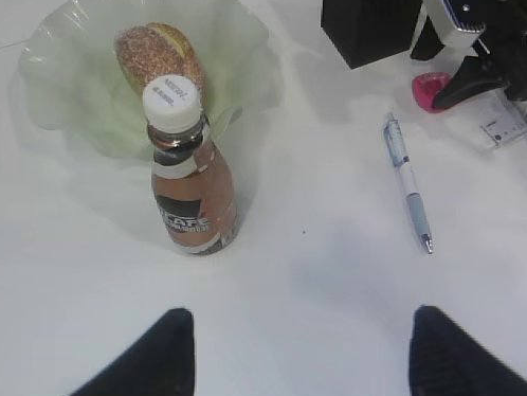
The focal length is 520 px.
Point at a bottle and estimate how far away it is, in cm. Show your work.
Position in the image: (192, 182)
Edge pixels: (152, 176), (220, 153)
Size in pixels = sqrt((220 - 152)^2 + (176 - 153)^2) = 72 px
Actual size: about 4.7 cm
Distance from the camera = focal length * actual size / size in pixels = 520 * 4.7 / 72 = 33.9 cm
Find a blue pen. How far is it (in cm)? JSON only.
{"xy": [392, 128], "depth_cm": 48.6}
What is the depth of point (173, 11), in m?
0.52
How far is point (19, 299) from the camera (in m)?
0.41
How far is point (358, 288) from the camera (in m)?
0.42
